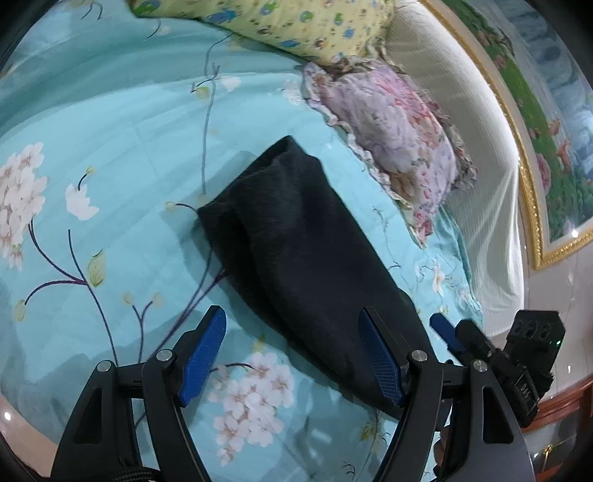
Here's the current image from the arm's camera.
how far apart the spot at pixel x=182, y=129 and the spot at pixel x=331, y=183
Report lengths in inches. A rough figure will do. Somewhere around 8 inches.
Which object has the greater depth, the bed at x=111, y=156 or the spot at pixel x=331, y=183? The spot at pixel x=331, y=183 is further.
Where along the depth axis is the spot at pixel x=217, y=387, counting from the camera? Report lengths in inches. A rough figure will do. About 4 inches.
